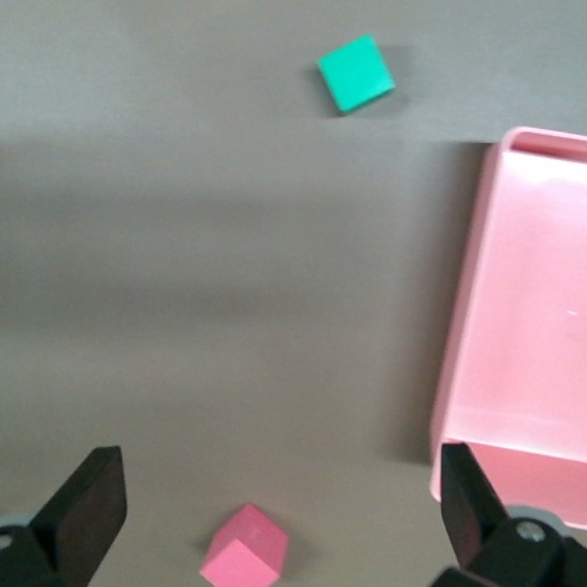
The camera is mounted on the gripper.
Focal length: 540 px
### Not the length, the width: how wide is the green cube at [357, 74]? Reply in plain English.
My estimate is 0.049 m.

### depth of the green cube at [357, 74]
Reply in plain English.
About 0.451 m from the camera.

